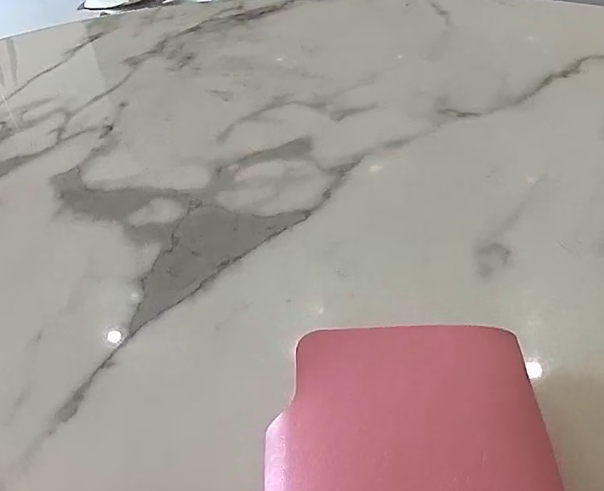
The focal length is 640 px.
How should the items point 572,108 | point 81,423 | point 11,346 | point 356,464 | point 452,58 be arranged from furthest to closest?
1. point 452,58
2. point 572,108
3. point 11,346
4. point 81,423
5. point 356,464

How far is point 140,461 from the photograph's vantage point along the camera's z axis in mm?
201

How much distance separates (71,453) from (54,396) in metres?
0.03

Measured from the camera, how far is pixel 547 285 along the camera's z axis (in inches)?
8.73

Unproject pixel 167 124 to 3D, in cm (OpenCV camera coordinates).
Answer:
(-7.8, -7.0, 35.4)

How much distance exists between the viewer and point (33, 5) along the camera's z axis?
1.62 meters

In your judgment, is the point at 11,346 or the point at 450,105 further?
the point at 450,105

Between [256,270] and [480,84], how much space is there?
168 millimetres

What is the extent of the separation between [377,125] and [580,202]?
0.360 feet

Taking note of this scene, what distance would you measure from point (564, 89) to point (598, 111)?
26 millimetres

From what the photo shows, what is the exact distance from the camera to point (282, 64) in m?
0.38

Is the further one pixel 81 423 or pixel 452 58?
pixel 452 58

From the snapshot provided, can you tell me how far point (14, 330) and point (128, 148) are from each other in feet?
0.41

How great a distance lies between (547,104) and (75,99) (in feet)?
0.98

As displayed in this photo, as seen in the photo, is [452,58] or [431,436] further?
[452,58]

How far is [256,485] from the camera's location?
0.611 ft

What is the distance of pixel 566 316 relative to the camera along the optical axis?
211 millimetres

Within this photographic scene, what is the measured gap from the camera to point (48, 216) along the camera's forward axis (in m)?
0.32

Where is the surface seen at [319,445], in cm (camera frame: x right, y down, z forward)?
(0.3, 4.7, 14.6)

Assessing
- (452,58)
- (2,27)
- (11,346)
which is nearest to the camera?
(11,346)

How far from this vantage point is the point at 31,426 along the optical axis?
22.0cm

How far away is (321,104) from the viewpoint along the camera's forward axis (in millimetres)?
339

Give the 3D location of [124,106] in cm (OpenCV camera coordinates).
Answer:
(-11.2, -8.9, 38.3)
